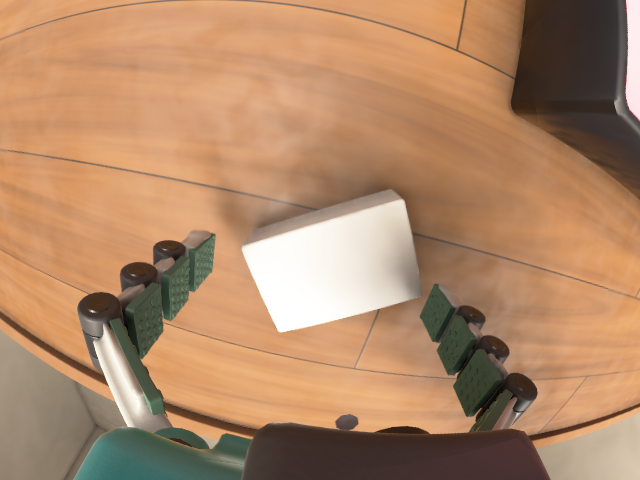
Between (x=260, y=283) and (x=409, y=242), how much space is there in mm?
84

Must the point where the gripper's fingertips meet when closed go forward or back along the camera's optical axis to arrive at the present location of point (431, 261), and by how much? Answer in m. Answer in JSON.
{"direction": "forward", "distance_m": 0.037}

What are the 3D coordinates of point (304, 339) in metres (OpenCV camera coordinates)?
(-0.012, 0.074, 0.210)

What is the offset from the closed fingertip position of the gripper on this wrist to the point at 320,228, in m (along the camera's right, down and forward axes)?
(-0.002, -0.026, -0.001)

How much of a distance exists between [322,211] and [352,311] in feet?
0.197

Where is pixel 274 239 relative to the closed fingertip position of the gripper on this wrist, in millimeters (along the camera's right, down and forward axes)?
(-26, -20, 2)

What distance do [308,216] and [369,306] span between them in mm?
62

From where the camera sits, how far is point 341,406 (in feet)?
0.782

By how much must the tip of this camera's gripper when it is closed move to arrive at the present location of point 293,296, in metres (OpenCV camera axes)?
(-0.017, 0.012, 0.014)

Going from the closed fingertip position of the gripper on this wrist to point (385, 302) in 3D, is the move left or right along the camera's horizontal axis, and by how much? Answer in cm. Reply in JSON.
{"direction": "right", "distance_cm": 3.6}

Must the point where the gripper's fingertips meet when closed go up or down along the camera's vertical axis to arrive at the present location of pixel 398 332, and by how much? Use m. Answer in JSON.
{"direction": "down", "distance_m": 0.049}

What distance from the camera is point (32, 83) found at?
0.138 m

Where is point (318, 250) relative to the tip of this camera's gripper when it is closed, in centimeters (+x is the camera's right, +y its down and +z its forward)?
(-0.3, -1.4, 0.4)

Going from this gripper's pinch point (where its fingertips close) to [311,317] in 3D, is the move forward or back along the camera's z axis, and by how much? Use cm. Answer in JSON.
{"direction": "forward", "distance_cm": 1.8}

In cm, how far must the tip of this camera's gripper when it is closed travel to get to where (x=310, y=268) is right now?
1.1

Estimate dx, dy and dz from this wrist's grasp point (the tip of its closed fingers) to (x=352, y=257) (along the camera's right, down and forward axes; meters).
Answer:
(0.015, -0.011, 0.004)

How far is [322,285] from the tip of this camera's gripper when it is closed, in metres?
0.012

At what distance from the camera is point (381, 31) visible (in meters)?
0.136

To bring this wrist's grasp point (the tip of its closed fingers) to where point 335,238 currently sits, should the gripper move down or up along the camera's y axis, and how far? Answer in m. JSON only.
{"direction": "up", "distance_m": 0.021}

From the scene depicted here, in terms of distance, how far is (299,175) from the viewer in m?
0.168
